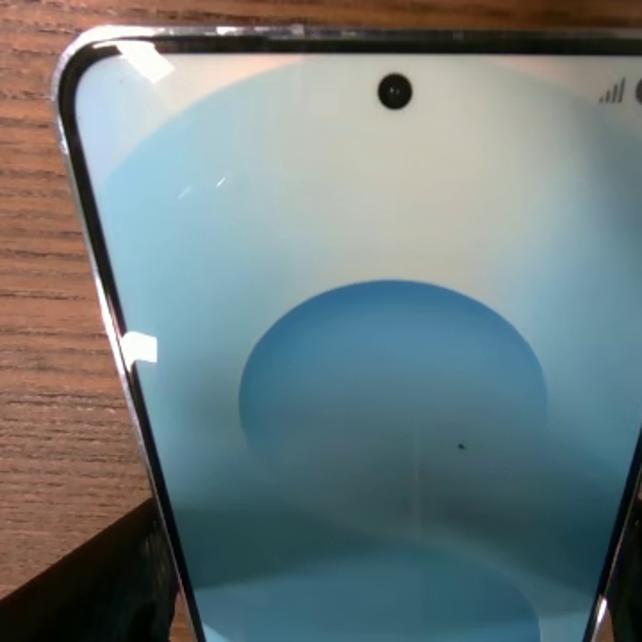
I want to point straight at the phone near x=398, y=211. In my camera view, up or down? up
How far does the camera sit from the phone? 2.5 inches
